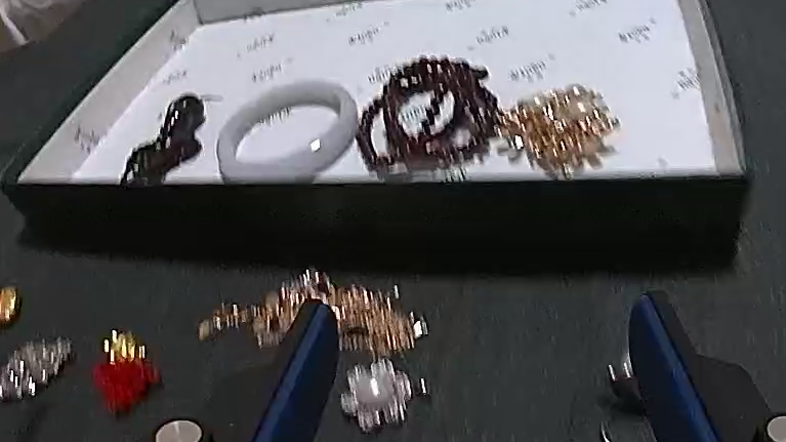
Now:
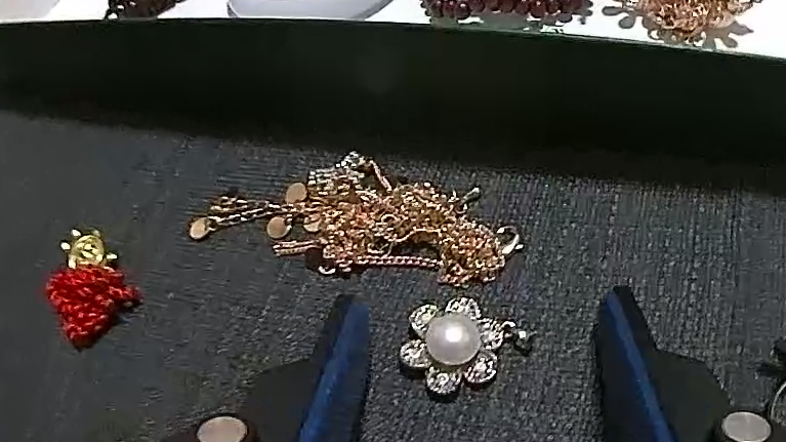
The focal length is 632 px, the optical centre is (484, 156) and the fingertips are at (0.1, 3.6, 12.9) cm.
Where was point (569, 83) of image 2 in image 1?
[465, 210]
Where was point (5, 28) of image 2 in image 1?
[43, 186]
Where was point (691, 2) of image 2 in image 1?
[560, 136]
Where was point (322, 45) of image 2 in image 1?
[289, 197]
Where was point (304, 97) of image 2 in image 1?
[278, 235]
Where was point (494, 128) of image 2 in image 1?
[410, 247]
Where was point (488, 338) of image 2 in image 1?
[400, 390]
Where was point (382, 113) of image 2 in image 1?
[334, 242]
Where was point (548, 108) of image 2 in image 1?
[443, 230]
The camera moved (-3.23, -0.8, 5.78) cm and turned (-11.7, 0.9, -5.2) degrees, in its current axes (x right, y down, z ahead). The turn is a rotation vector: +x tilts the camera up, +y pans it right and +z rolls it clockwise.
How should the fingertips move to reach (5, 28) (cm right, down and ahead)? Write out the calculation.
Match in image 1: (43, 186)
Lens distortion: too large to triangulate
Depth by eye ≈ 16.4 cm
Right of the camera ≈ -16.1 cm
Down from the camera ≈ -4.3 cm
From the fingertips = (right, down, depth) − fingertips = (-16.1, -4.3, 16.4) − (0.1, 3.6, 12.9) = (-16.2, -7.9, 3.5) cm
Between the fingers? no
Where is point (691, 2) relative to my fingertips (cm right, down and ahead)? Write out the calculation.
Match in image 1: (560, 136)
Lens distortion: too large to triangulate
Depth by eye ≈ 17.7 cm
Right of the camera ≈ 6.2 cm
Down from the camera ≈ -4.6 cm
From the fingertips = (right, down, depth) − fingertips = (6.2, -4.6, 17.7) − (0.1, 3.6, 12.9) = (6.1, -8.2, 4.8) cm
Between the fingers? no
